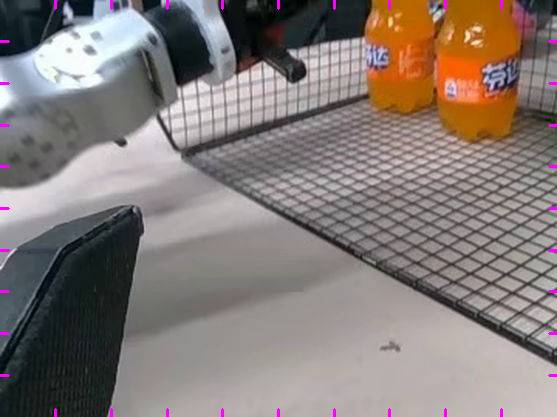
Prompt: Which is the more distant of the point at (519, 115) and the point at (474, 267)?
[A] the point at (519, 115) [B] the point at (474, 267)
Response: [A]

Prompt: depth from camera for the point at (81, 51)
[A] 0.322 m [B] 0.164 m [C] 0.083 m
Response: [A]

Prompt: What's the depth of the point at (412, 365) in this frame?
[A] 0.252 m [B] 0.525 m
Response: [A]

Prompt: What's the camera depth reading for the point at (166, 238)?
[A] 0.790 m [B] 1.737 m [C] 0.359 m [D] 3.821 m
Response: [C]

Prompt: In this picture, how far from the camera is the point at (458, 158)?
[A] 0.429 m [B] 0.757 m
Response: [A]

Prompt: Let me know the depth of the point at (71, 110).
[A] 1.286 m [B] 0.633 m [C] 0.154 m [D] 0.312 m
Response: [D]

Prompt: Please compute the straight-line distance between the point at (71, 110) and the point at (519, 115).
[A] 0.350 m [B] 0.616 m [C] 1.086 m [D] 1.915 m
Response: [A]

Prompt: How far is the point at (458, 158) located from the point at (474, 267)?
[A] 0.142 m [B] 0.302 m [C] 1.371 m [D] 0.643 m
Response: [A]

